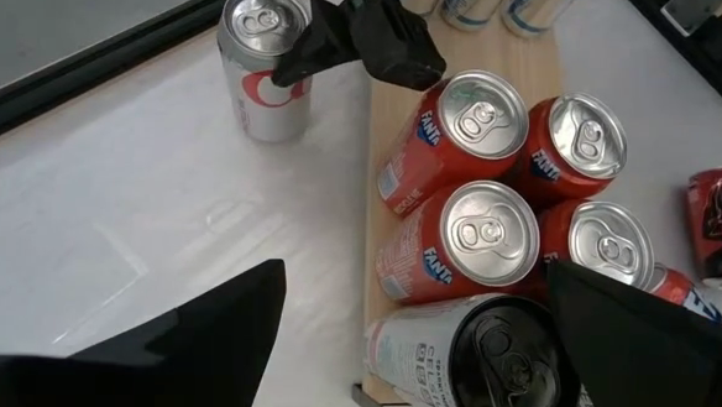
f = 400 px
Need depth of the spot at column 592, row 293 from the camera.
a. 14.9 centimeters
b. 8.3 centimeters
b. 8.3 centimeters
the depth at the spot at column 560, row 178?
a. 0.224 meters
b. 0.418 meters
a. 0.224 meters
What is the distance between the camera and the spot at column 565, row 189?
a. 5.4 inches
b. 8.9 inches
b. 8.9 inches
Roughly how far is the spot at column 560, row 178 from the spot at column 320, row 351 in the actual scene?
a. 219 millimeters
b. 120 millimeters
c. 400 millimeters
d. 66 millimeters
a. 219 millimeters
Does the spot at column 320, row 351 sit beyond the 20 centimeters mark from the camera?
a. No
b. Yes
b. Yes
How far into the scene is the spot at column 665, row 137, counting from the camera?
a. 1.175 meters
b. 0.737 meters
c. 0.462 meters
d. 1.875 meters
c. 0.462 meters
